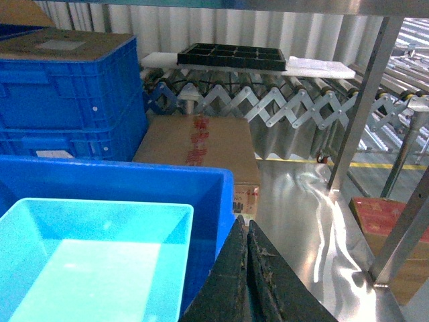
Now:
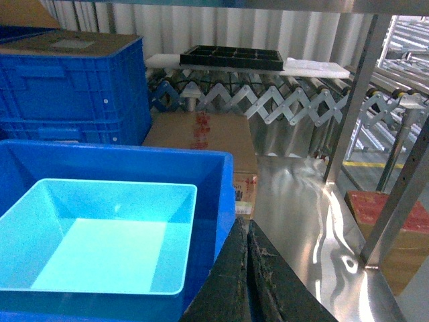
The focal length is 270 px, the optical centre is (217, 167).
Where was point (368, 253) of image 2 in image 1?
[377, 271]
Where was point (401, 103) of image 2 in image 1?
[409, 106]
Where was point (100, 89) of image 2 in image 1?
[89, 96]
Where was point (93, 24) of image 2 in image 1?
[87, 20]
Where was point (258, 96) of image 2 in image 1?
[259, 98]
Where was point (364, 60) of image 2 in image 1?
[374, 62]
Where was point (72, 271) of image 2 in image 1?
[55, 303]
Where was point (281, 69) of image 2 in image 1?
[284, 69]
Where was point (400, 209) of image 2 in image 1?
[414, 227]
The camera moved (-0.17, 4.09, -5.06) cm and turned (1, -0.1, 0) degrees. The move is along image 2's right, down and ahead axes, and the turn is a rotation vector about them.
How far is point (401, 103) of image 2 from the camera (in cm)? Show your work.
Same point in image 1: (409, 106)
Lens distortion: small
Corrected for the turn = (409, 106) rotated by (-1, 0.1, 0) degrees = (409, 111)
Parallax in x = 409 − 401 = 8 px, too small to triangulate
Estimated depth ≈ 110.5 cm
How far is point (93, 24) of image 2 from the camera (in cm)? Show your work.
Same point in image 1: (87, 20)
Lens distortion: small
Corrected for the turn = (87, 20) rotated by (-1, 0.1, 0) degrees = (89, 26)
Parallax in x = 89 − 93 = -4 px, too small to triangulate
Estimated depth ≈ 152.6 cm
